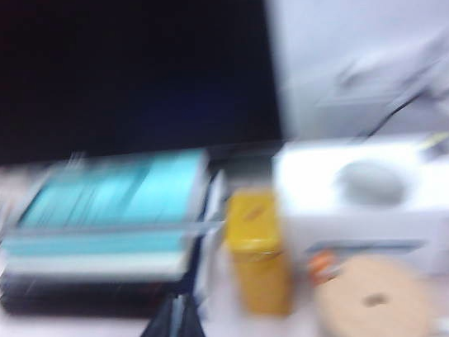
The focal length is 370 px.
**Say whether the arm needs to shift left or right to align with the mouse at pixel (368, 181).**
Right

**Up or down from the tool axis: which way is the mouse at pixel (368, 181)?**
Down

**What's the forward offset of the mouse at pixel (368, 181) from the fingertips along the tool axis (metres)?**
Roughly 0.277 meters

